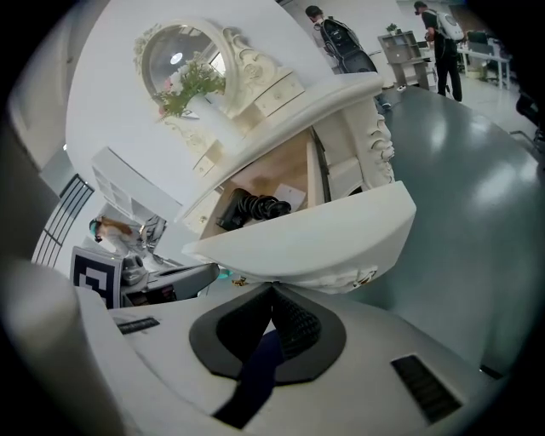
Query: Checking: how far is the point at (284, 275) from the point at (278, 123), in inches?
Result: approximately 9.1 inches
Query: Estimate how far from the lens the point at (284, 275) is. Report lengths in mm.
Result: approximately 99 millimeters
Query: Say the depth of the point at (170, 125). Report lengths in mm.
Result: approximately 541 millimeters
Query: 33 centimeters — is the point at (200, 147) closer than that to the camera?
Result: no
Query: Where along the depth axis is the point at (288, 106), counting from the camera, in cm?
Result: approximately 32.0 centimeters
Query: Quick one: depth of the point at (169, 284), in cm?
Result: approximately 11.0 centimeters
